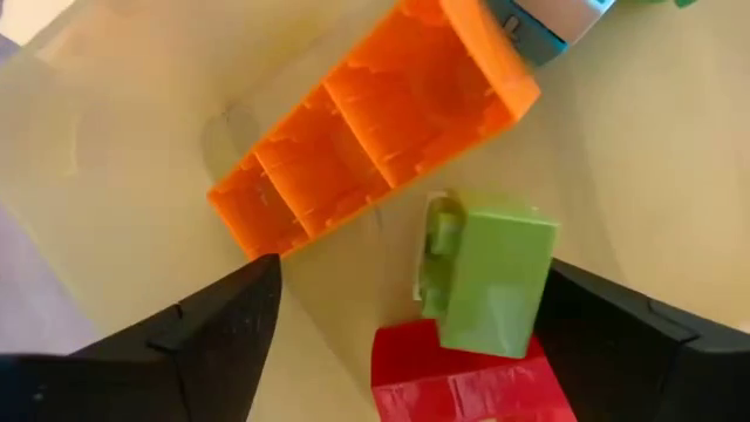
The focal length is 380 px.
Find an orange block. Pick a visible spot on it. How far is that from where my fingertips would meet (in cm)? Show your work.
Where the fingertips would meet: at (409, 274), depth ≈ 10.9 cm
Orange block: at (430, 88), depth ≈ 9.6 cm
Ahead = object depth − fingertip depth = 9.6 − 10.9 = -1.3 cm
Right of the fingertips ≈ 0.4 cm
Down from the fingertips ≈ -4.9 cm
Total distance = √(ahead² + right² + down²) = √((-1.3)² + 0.4² + (-4.9)²) = 5.1 cm
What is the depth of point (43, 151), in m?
0.15
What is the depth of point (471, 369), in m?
0.11
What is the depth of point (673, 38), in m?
0.13
